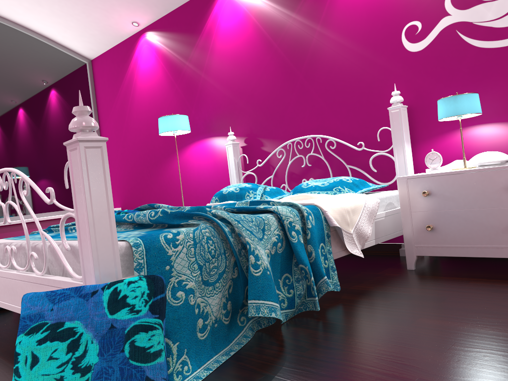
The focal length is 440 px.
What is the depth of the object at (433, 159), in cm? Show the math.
Opposite edges: (439, 153), (428, 167)
True size ≈ 10.9 cm
Size in the image = sqrt((439 - 428)^2 + (167 - 153)^2) = 18 px
Distance = focal length * true size / size in the image = 440 * 10.9 / 18 = 266.4 cm
